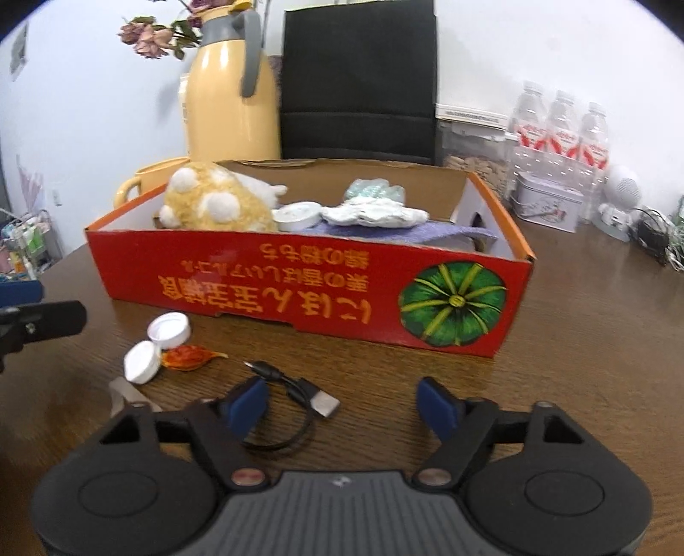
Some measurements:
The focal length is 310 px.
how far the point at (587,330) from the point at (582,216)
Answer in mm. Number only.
374
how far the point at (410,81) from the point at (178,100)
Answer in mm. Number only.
595
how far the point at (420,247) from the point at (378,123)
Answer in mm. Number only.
371
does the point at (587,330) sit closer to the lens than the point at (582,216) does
yes
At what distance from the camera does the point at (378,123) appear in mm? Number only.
423
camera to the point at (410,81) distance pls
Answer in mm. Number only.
365
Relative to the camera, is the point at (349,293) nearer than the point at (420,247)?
no
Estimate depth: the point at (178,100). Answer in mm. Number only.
595
